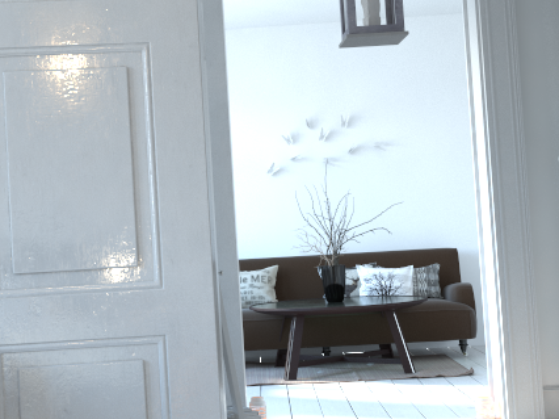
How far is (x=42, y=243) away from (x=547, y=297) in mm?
3738

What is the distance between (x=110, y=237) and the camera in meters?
2.81

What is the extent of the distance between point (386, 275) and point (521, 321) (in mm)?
3493

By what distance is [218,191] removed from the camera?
586cm

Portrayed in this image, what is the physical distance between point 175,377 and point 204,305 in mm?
188

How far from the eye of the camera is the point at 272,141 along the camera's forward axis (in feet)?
32.7

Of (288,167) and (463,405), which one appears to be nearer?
(463,405)

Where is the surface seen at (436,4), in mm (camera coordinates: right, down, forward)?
(1268, -1666, 9571)

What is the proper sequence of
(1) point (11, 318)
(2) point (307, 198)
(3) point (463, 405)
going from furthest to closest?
(2) point (307, 198) > (3) point (463, 405) > (1) point (11, 318)

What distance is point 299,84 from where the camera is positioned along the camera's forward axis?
32.7 feet

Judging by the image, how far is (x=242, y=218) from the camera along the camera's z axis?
9.94m

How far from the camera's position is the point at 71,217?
2.80 m

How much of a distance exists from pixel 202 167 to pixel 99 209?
27 cm

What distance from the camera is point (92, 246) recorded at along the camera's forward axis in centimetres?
280

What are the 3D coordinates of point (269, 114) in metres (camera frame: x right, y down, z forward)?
(-0.09, -0.81, 9.97)

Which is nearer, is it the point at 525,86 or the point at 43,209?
the point at 43,209

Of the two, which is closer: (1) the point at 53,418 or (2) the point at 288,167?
(1) the point at 53,418

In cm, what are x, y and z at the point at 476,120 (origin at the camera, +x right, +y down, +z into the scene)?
(102, -47, 615)

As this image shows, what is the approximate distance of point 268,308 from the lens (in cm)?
836

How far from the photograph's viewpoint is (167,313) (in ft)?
9.28

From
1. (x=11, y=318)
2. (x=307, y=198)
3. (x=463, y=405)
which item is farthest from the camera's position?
(x=307, y=198)

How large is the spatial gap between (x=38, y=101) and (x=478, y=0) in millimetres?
3654

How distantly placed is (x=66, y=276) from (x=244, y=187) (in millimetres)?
7161
